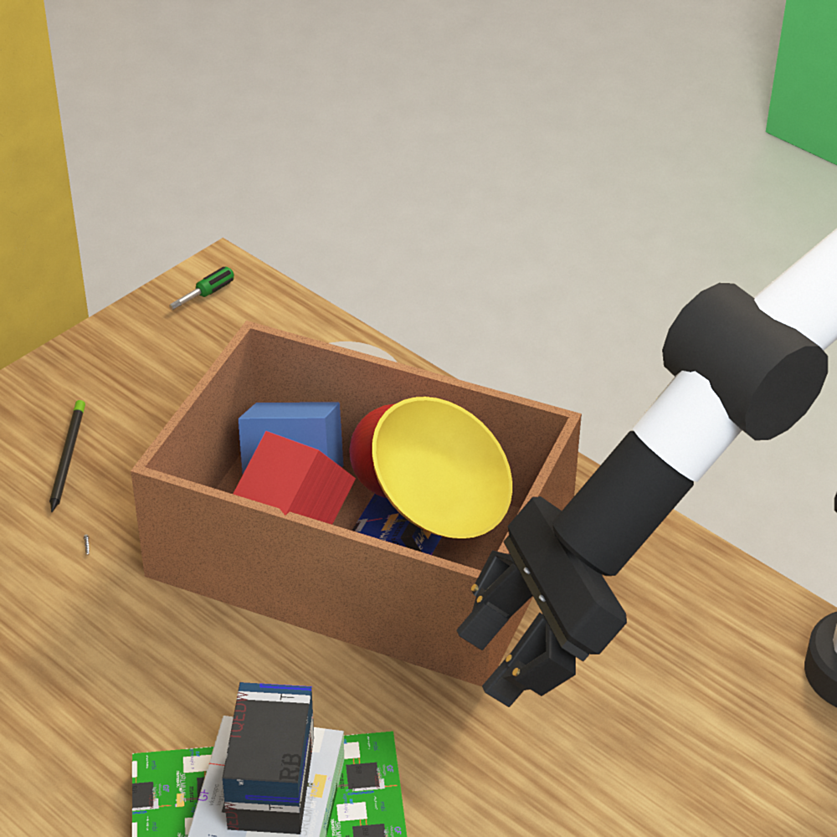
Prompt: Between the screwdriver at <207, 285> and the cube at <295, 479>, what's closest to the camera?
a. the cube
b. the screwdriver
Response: a.

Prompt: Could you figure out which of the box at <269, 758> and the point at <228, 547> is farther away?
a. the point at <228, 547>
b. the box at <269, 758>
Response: a.

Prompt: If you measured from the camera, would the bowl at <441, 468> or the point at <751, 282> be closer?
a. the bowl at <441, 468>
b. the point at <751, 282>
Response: a.

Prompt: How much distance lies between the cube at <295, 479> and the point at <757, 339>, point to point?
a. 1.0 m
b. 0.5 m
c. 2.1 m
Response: b.

